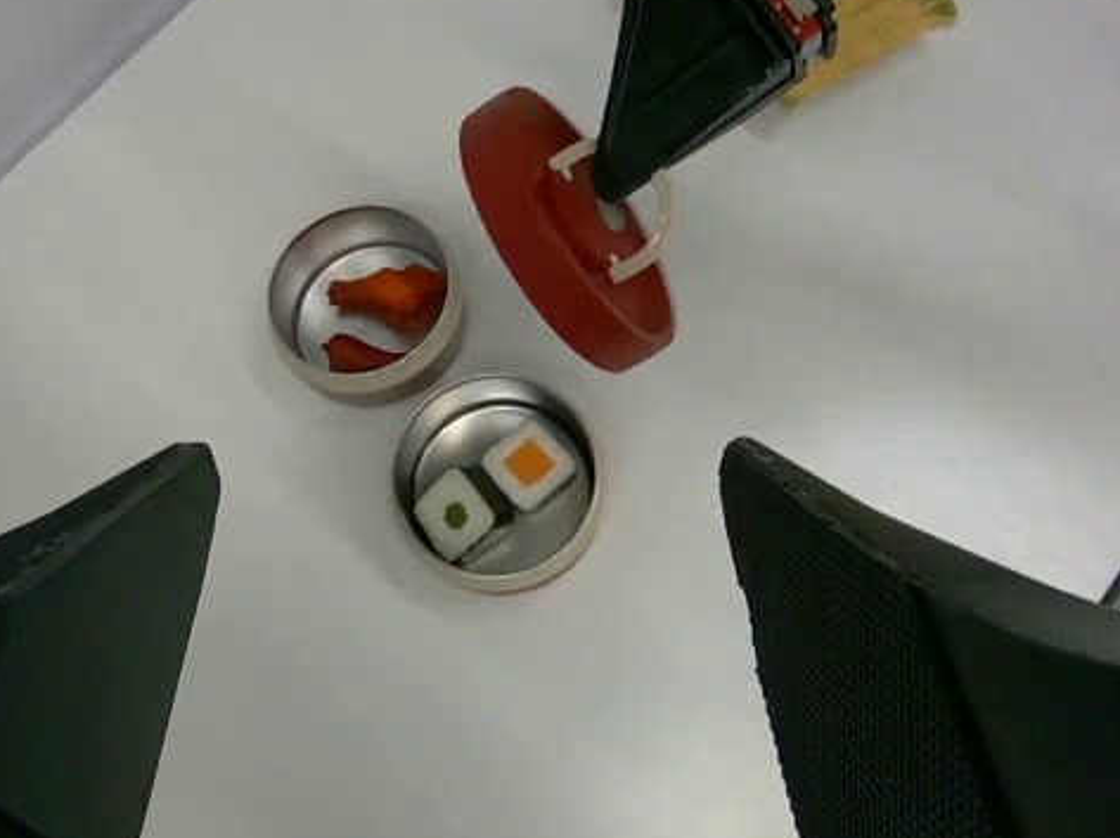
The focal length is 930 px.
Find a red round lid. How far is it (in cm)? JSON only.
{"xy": [545, 218], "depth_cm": 32.1}
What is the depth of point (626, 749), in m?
0.473
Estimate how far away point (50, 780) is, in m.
0.092
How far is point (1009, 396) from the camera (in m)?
0.511
